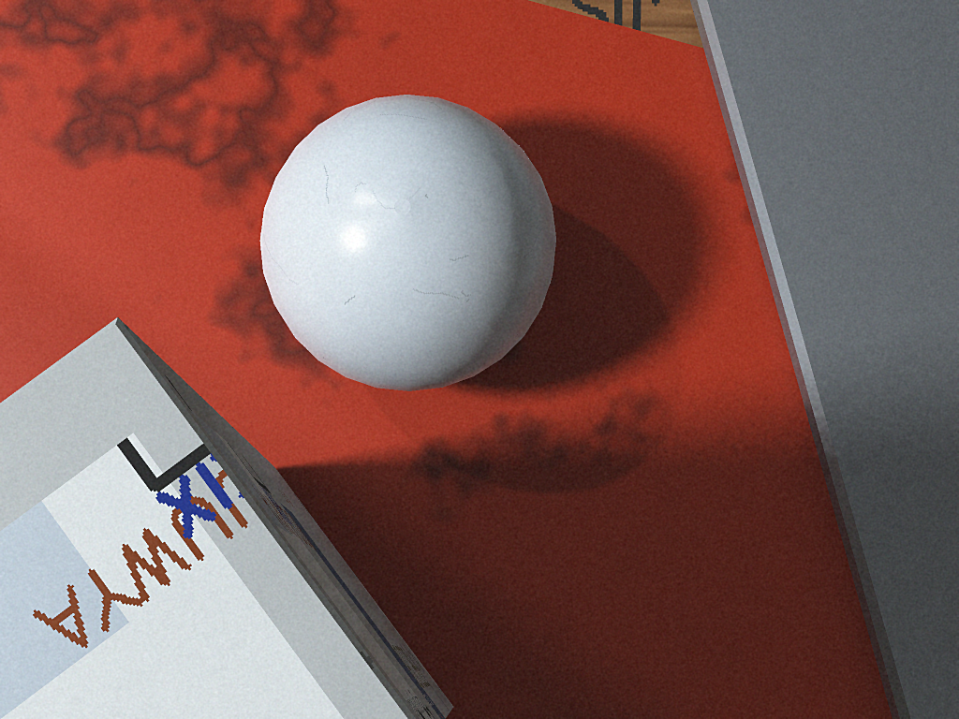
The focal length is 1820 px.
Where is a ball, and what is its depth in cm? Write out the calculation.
Location: (408, 242)
Edges: (304, 138), (512, 347)
Size in the image = √((512 − 304)² + (347 − 138)²) = 295 px
Physical size ≈ 6.5 cm
Depth = focal length × physical size / size in the image = 1820 × 6.5 / 295 = 40.1 cm
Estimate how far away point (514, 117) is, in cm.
45.1
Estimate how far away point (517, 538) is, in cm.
43.4
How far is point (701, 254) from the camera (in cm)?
44.5
